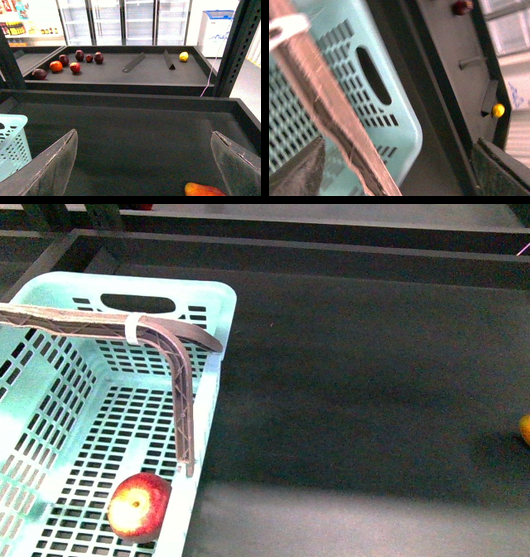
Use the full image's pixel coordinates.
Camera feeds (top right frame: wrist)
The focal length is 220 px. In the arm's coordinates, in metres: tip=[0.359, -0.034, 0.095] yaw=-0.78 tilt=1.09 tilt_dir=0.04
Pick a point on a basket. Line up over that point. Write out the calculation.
Basket: pixel (385, 123)
Spot straight below the gripper: (363, 142)
Offset right in the picture ≈ 0.247 m
Offset up in the picture ≈ 0.030 m
Picture right, in the arm's axes = (cos(yaw), sin(yaw)) = (cos(-0.78), sin(-0.78)) = (0.711, -0.703)
Picture up, in the arm's axes = (-sin(yaw), cos(yaw)) = (0.703, 0.711)
Move = offset right × picture right + offset up × picture up = 0.247 × (0.711, -0.703) + 0.030 × (0.703, 0.711) = (0.197, -0.152) m
Goal = tip + move = (0.359, -0.034) + (0.197, -0.152) = (0.556, -0.186) m
Length of the move = √(0.197² + (-0.152)²) = 0.249 m
Lined up before moving (within 0.02 m)? 0.249 ≥ 0.02, so no
